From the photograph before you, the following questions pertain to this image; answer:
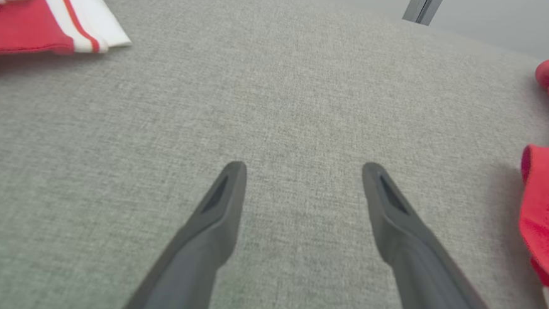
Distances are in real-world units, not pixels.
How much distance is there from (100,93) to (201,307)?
13.3cm

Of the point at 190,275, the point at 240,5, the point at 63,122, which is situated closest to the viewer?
the point at 190,275

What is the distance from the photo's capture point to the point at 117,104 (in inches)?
6.31

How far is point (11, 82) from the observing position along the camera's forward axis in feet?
0.535

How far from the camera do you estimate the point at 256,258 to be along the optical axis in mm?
118

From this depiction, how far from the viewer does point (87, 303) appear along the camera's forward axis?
0.105 m

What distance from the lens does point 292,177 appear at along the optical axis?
0.143 meters

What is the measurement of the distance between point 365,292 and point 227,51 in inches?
6.43

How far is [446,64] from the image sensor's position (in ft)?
0.804

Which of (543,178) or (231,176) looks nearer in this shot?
(231,176)

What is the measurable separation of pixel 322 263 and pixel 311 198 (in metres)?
0.029

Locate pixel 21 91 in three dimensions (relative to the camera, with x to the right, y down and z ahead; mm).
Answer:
(-121, -30, 160)

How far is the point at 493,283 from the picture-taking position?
119mm

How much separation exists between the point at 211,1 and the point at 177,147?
16.4cm

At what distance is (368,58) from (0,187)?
22.0 cm

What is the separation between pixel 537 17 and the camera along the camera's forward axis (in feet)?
1.775

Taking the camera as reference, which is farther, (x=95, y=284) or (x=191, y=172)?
(x=191, y=172)

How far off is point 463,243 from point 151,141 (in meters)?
0.148

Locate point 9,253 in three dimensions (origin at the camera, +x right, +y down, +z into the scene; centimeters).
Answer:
(-8.9, 3.3, 11.2)

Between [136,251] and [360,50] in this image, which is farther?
[360,50]

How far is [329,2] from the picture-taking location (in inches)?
12.01

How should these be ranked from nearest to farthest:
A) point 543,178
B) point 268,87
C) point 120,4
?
point 543,178, point 268,87, point 120,4

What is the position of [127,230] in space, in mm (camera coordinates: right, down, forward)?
(-53, 28, 121)
